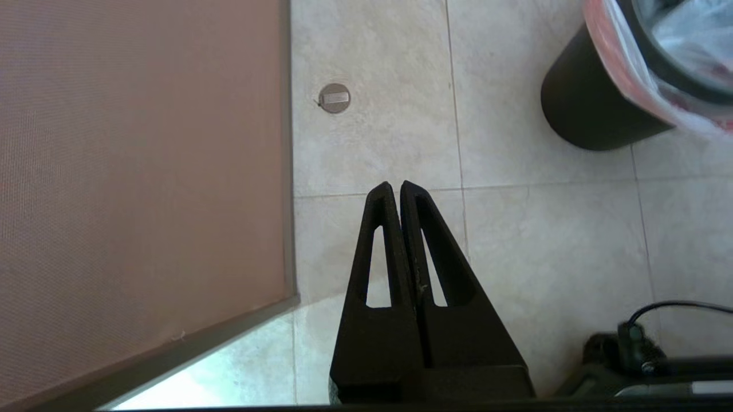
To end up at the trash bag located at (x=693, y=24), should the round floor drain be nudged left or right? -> Right
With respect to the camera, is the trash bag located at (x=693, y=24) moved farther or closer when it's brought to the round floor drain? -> Farther
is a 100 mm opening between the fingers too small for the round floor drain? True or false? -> False
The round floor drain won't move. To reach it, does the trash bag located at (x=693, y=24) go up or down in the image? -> Down
